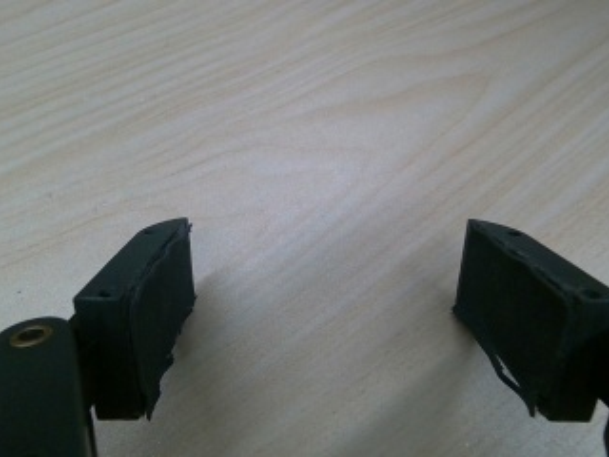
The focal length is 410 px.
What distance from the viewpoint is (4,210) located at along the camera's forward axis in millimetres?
117

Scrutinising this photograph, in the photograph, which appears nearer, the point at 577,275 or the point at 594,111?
the point at 577,275

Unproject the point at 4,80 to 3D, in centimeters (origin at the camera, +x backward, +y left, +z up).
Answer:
(-14.2, 10.6, 5.2)

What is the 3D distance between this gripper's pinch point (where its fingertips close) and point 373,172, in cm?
3.2

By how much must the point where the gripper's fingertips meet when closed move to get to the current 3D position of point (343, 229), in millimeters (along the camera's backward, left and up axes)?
(-4, -5, 7)

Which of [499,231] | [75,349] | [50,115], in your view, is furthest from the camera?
[50,115]

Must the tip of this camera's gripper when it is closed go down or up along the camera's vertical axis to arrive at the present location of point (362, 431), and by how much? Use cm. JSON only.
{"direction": "down", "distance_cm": 3.8}

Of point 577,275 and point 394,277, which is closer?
point 577,275

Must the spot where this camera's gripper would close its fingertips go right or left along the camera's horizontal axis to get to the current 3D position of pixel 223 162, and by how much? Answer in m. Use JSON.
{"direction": "left", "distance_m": 0.032}

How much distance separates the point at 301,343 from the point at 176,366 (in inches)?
1.21

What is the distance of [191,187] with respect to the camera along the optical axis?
0.403ft

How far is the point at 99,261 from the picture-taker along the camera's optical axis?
0.362 ft

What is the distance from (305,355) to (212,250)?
38mm

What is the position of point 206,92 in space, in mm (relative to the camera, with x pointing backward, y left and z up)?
(-142, 34, 47)

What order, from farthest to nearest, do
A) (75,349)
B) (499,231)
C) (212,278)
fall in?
(212,278) > (499,231) > (75,349)

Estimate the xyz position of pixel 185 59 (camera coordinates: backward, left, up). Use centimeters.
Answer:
(-14.9, 4.3, 6.1)

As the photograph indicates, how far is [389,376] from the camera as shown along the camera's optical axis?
0.099 m

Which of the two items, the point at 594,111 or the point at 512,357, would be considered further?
the point at 594,111

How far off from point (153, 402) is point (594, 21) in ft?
0.670

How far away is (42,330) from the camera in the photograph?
0.060 metres

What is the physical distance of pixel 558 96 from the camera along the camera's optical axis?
14.5 cm

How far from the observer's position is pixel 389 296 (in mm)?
108

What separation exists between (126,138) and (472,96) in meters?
0.118

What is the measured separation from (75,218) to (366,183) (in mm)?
86

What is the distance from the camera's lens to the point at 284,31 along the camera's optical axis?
0.158m

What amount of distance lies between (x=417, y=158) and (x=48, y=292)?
4.41 inches

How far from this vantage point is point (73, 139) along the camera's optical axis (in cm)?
13.0
